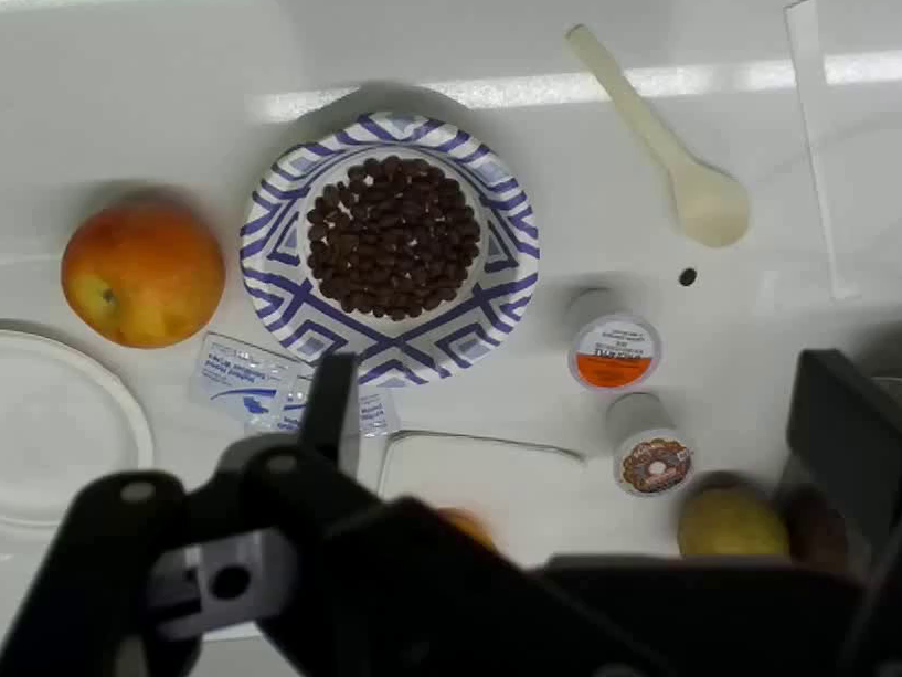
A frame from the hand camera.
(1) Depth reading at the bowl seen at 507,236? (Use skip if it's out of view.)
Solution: Roughly 41.9 cm
